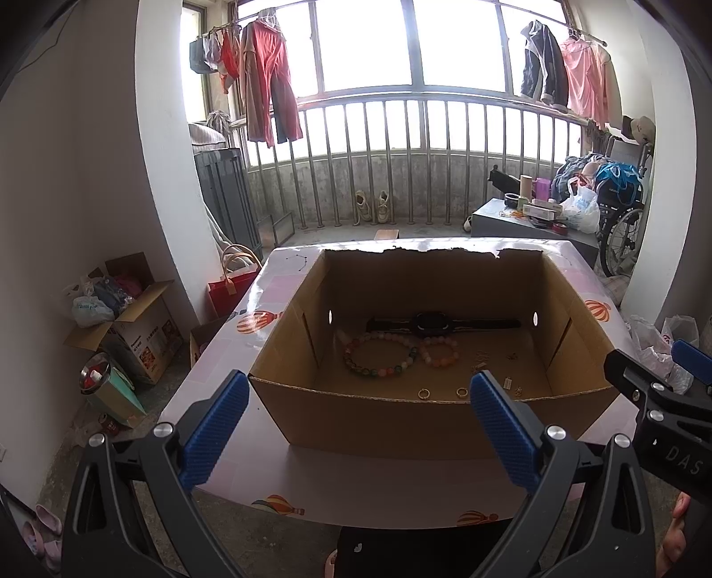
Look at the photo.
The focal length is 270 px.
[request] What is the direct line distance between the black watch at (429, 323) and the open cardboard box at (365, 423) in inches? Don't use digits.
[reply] eight inches
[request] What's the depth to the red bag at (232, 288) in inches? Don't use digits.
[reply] forty-two inches
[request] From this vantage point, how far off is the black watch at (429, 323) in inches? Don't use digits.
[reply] fourteen inches
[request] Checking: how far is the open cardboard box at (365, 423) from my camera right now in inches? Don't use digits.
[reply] seven inches
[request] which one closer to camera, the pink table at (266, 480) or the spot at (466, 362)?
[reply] the pink table at (266, 480)
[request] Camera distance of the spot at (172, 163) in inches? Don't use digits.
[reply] thirty-one inches
